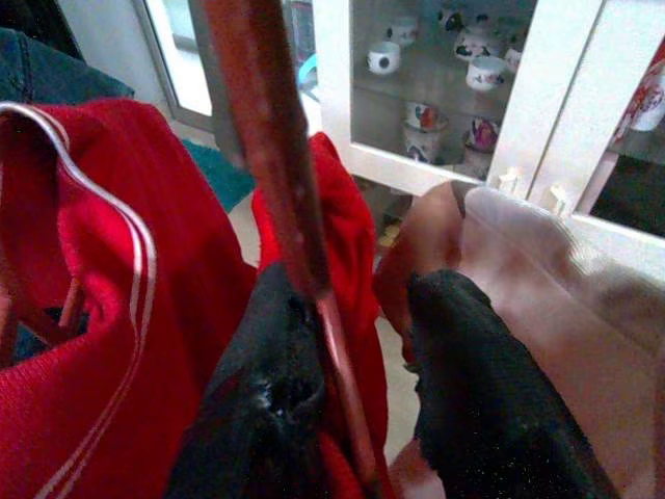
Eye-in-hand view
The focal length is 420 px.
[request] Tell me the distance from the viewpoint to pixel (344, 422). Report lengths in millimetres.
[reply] ~74 mm
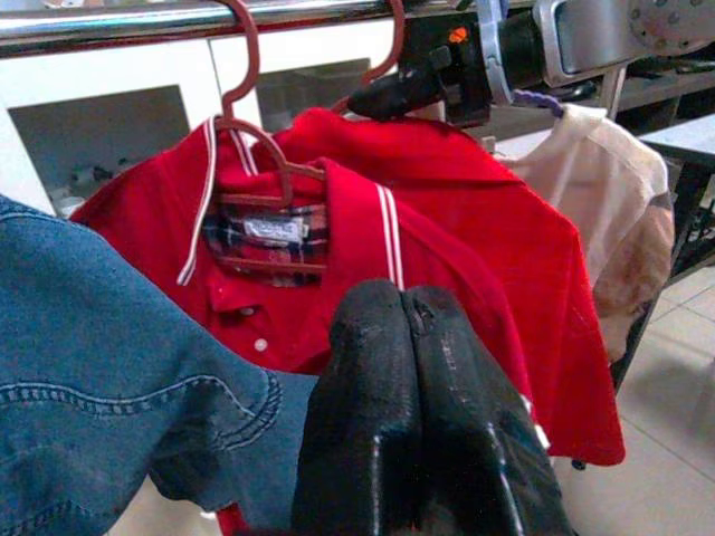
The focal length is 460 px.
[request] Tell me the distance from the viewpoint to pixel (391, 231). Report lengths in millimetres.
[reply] ~306 mm
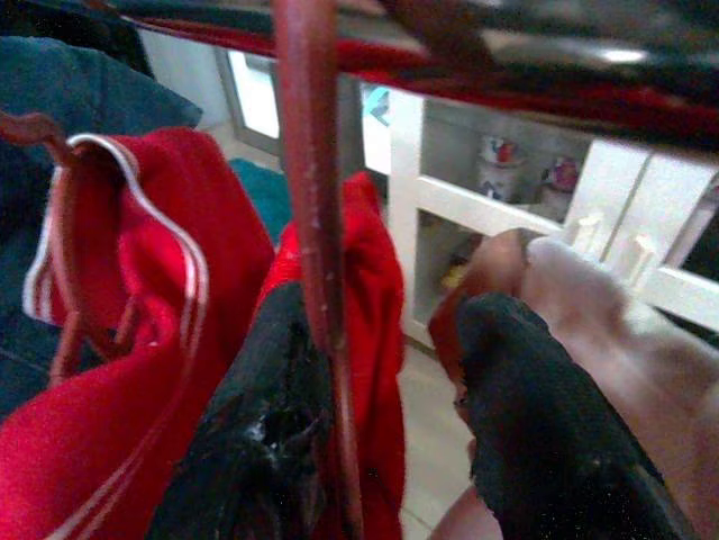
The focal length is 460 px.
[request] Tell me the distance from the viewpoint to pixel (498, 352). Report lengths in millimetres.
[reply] ~82 mm
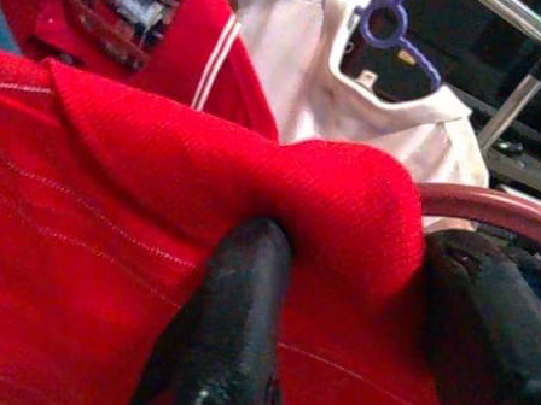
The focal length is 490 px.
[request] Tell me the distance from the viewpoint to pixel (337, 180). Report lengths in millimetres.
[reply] ~89 mm
